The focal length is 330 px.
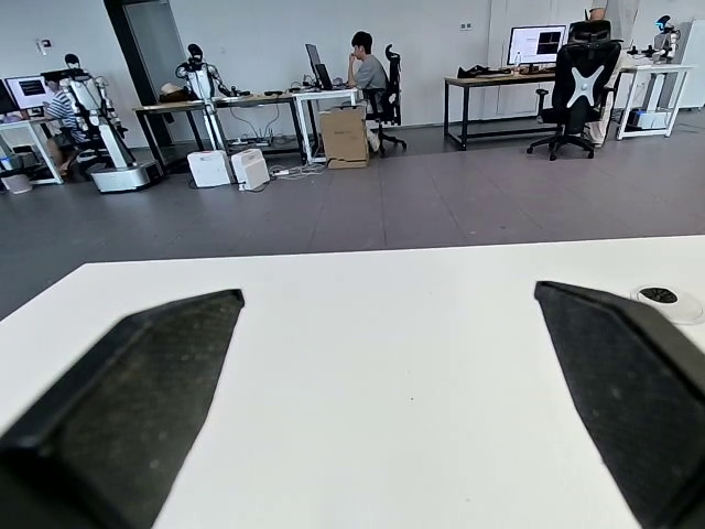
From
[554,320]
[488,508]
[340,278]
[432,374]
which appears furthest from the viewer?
[340,278]

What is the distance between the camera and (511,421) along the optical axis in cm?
25.6

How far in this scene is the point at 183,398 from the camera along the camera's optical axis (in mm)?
69

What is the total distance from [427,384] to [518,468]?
0.292ft

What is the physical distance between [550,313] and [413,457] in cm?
19.3

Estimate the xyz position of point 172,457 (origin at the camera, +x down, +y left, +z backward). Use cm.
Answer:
(3.4, 3.7, -6.4)

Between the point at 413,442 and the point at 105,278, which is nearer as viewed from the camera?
the point at 413,442

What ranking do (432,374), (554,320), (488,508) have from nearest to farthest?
1. (554,320)
2. (488,508)
3. (432,374)

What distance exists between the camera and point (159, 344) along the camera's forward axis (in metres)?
0.064

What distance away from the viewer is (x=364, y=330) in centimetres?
35.7

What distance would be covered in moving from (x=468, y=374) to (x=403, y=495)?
4.57 inches

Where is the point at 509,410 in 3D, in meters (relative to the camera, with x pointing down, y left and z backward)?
(0.102, -0.112, -0.264)

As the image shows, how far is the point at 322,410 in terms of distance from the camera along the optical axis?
0.279 meters

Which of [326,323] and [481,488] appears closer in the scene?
[481,488]

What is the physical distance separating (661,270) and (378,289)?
1.104 ft

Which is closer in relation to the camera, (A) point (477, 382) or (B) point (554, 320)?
(B) point (554, 320)

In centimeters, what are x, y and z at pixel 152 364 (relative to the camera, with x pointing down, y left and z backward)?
(1.5, 4.0, -6.2)

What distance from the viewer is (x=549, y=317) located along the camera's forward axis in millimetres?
90

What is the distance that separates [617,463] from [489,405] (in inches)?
8.62

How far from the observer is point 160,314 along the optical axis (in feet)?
0.220

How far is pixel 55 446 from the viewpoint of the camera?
44 mm

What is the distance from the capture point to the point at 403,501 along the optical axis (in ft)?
0.717

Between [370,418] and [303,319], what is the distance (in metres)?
0.152
